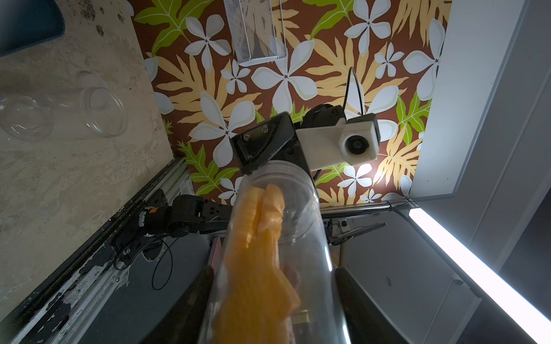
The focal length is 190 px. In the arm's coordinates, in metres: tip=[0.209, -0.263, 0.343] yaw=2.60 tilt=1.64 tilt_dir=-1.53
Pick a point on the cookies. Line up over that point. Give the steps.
Cookies: at (256, 253)
Spot straight below the gripper: left of the picture
Gap right in the picture ~ -0.017 m (measured in the arm's xy plane; from this camera angle, the point appears right of the landing spot)
Gap up in the picture ~ -0.018 m
Picture right, in the arm's axes = (cos(yaw), sin(yaw)) = (cos(2.60), sin(2.60)) = (-0.857, 0.516)
Picture up, in the arm's axes = (-sin(yaw), cos(yaw)) = (-0.516, -0.857)
Move = gap right * picture right + gap up * picture up = -0.017 * (-0.857, 0.516) + (-0.018) * (-0.516, -0.857) = (0.024, 0.007) m
New position = tip + move = (0.209, -0.263) + (0.024, 0.007) = (0.233, -0.256) m
Distance to move = sqrt(0.024**2 + 0.007**2) = 0.025 m
Lined up before the move (within 0.02 m)? 0.025 >= 0.02, so no
